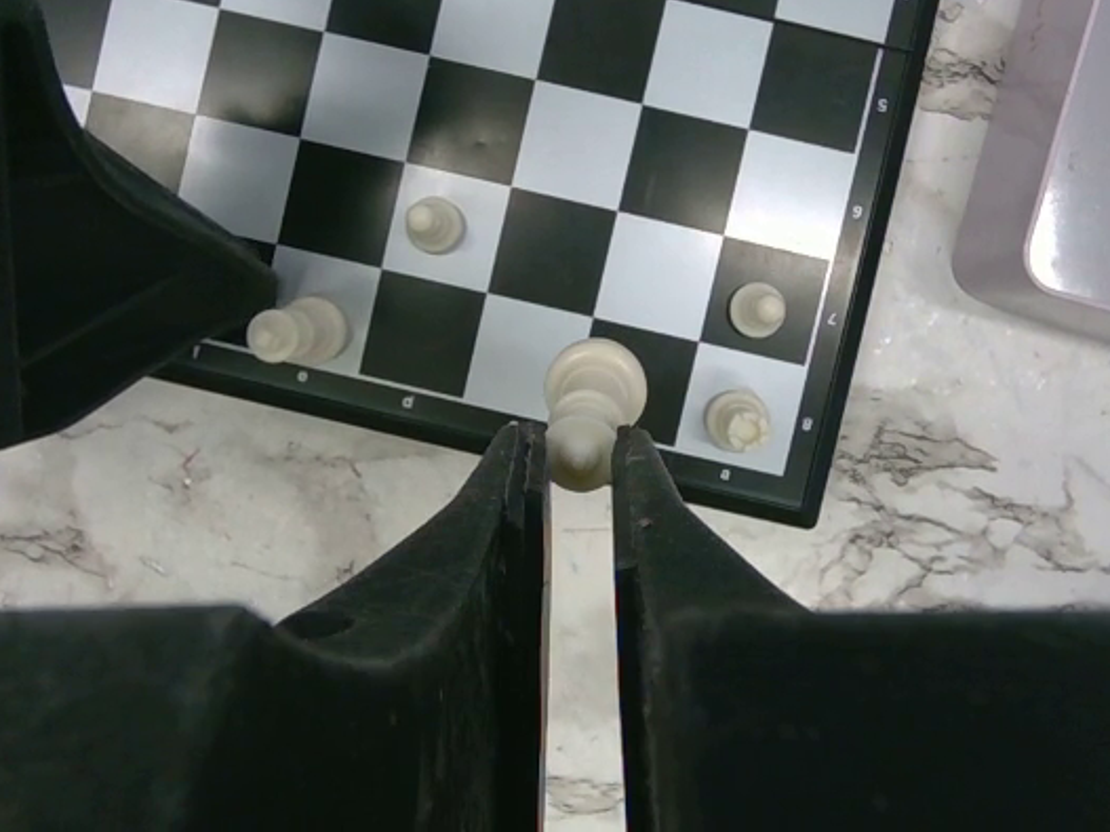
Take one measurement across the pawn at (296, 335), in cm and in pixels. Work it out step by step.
Physical size ≈ 2.7 cm
Edges: (251, 350), (343, 320)
Size in the image = sqrt((343 - 251)^2 + (350 - 320)^2) = 97 px
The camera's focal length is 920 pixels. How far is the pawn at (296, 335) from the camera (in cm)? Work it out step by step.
Distance = focal length * physical size / size in the image = 920 * 2.7 / 97 = 25.6 cm
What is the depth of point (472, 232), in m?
0.266
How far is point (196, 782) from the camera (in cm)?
3.3
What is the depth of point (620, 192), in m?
0.266
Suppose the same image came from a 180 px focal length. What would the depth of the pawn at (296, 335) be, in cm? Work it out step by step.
Distance = focal length * physical size / size in the image = 180 * 2.7 / 97 = 5.0 cm
